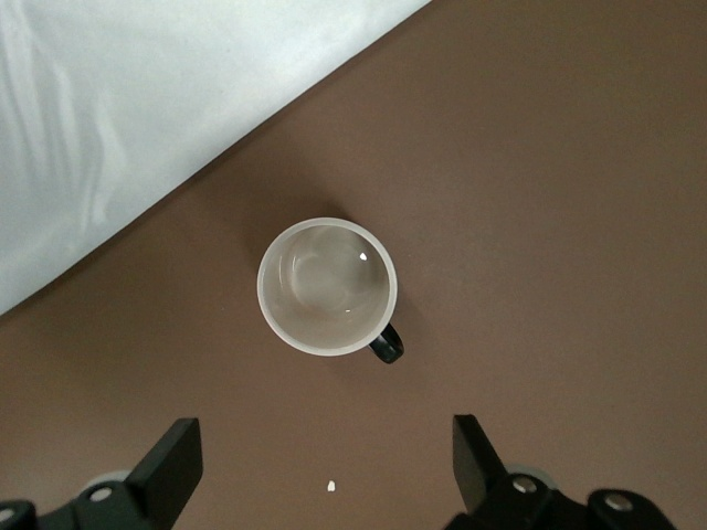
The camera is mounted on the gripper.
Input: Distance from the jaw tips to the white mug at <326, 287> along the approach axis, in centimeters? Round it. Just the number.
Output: 21
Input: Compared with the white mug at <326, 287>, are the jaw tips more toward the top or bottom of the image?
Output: bottom
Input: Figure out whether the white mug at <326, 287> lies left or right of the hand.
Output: left
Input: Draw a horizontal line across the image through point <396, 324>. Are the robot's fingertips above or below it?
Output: below
